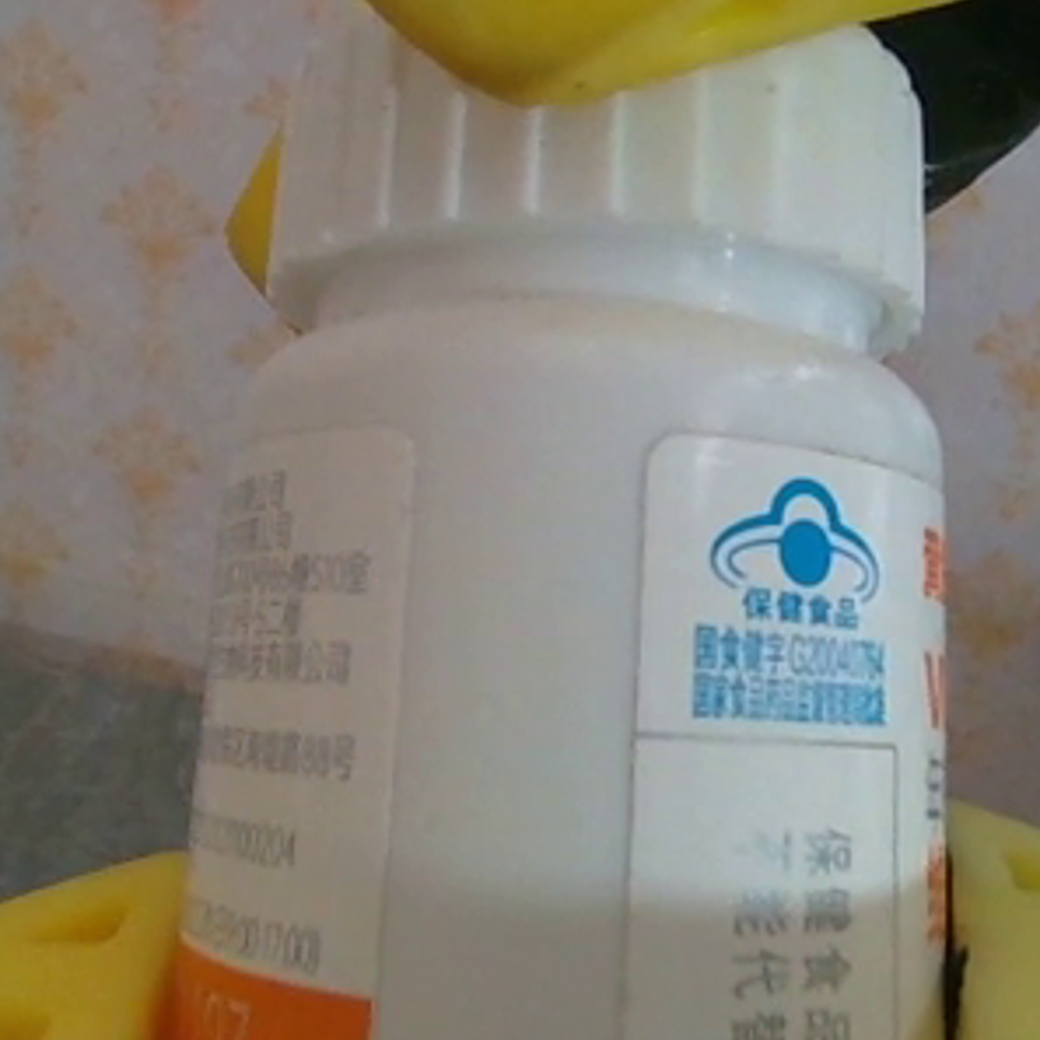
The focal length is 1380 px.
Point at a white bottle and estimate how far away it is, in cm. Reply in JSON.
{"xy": [565, 926], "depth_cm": 6.1}
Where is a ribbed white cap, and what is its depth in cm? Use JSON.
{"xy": [782, 148], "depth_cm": 7.3}
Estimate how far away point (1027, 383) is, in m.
0.62
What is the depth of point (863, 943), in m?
0.07
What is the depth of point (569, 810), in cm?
6.1
